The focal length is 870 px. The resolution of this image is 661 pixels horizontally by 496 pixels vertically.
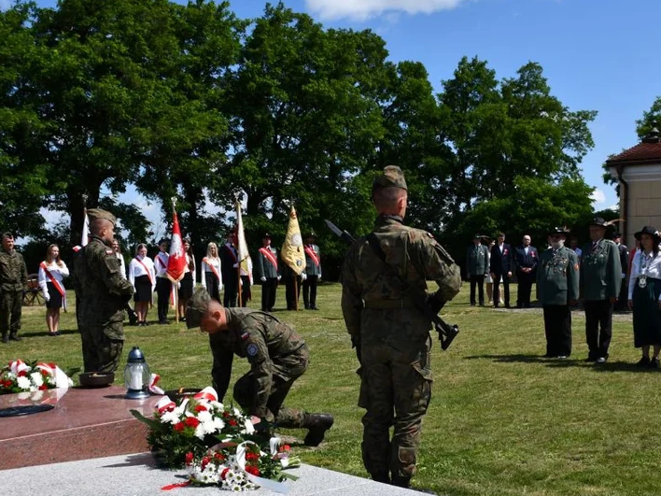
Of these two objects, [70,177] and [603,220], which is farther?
[70,177]

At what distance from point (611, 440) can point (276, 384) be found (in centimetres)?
283

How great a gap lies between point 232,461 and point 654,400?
538 cm

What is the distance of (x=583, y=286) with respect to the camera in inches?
476

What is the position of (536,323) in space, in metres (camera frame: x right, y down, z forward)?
(4.21, 1.55, 17.59)

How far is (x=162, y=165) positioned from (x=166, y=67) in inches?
192

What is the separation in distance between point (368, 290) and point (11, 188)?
102ft

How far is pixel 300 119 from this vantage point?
4380cm

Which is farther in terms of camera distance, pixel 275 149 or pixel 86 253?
pixel 275 149

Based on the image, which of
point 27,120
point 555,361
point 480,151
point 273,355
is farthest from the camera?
point 480,151

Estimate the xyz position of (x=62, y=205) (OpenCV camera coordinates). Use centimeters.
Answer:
(-1165, -182, 3910)

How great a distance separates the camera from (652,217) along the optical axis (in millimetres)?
23767

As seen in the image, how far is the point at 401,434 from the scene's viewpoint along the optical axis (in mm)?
5584

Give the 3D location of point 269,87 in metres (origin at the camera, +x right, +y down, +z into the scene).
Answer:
(-2.95, -7.83, 43.05)

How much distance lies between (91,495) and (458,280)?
98.3 inches

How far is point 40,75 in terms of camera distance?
3509cm

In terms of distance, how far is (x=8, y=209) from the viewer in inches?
1343

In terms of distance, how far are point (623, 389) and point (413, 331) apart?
4.98 meters

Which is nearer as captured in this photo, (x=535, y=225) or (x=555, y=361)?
(x=555, y=361)

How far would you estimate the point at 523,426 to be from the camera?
7.89 m

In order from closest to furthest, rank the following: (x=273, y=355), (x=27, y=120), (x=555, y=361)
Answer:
(x=273, y=355), (x=555, y=361), (x=27, y=120)

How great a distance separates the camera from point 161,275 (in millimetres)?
20734

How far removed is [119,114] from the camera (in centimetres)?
3627
